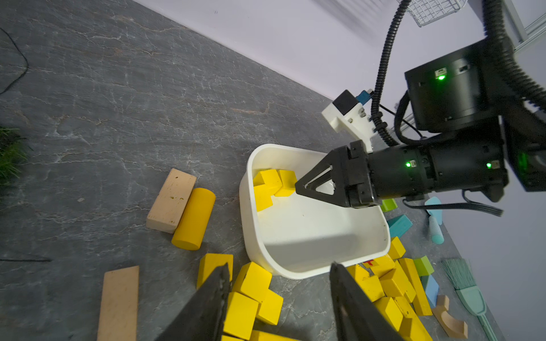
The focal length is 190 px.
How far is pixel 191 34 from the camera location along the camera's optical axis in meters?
0.42

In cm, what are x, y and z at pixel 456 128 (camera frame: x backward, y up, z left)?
(-16.9, 3.2, -16.0)

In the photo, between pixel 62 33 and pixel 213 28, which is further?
pixel 213 28

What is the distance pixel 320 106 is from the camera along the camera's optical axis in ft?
1.85

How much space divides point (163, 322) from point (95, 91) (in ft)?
0.90

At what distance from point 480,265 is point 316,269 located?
0.64 meters

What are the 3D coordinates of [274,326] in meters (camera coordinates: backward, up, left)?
(-0.224, -0.174, 0.001)

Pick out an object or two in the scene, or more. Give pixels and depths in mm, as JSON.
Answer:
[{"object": "yellow cylinder", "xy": [193, 218], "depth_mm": 210}, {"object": "tan block", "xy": [171, 200], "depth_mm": 207}]

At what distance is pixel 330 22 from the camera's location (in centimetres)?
48.4

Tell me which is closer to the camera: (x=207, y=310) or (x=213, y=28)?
(x=207, y=310)

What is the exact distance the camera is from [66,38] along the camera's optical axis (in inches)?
10.48

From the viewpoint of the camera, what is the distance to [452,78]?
0.16 m

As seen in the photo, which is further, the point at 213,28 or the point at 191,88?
the point at 213,28

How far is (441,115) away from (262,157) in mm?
198

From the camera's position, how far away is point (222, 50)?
44.7cm

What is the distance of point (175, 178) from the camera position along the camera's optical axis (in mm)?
219

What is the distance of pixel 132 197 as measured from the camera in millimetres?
215

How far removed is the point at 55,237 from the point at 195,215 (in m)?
0.12
